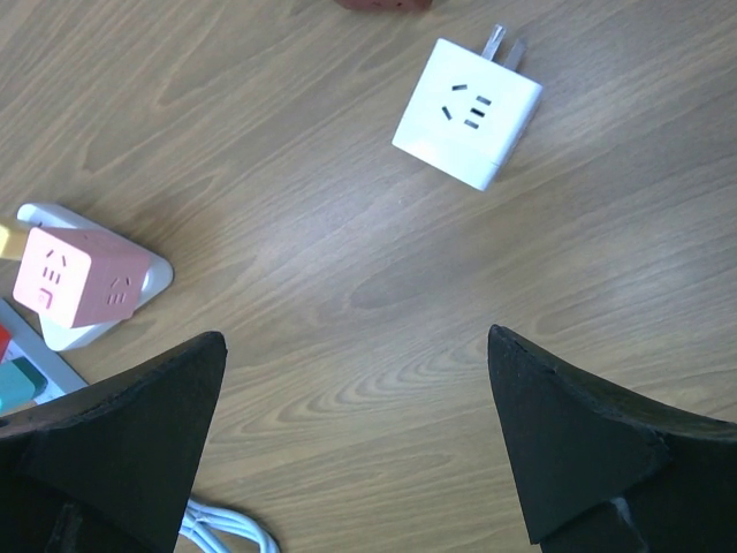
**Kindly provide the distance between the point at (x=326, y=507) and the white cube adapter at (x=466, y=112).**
About 35.8cm.

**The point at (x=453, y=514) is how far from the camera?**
About 37.3cm.

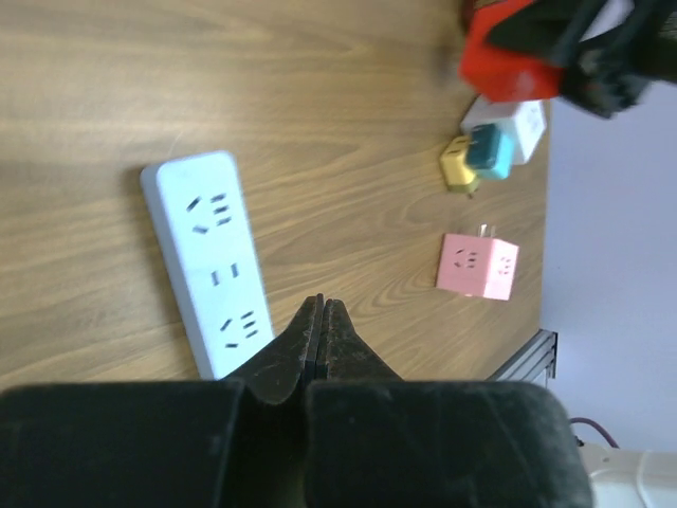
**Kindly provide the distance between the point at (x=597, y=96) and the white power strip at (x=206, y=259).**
About 29.3cm.

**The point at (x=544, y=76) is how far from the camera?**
About 32.1cm.

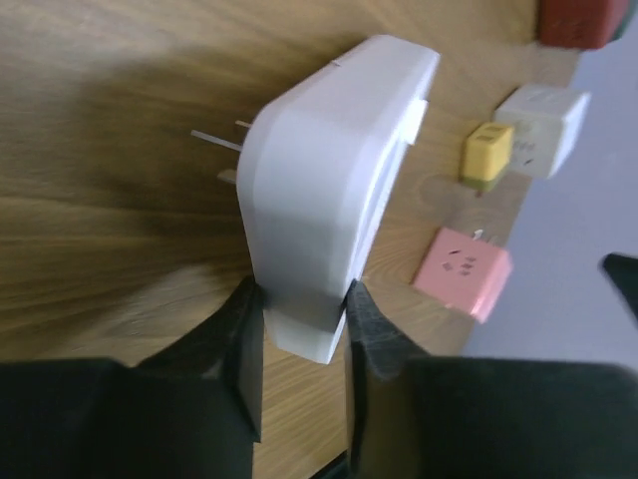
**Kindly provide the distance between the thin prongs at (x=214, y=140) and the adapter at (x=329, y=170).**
About 7.0cm.

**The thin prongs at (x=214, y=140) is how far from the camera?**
About 13.6cm.

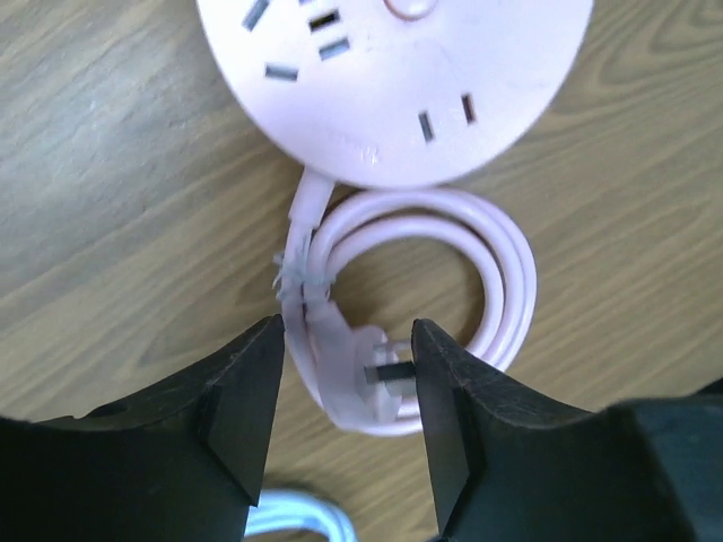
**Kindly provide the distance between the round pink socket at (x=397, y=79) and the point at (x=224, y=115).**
About 5.6cm.

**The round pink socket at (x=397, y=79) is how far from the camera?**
About 11.2cm.

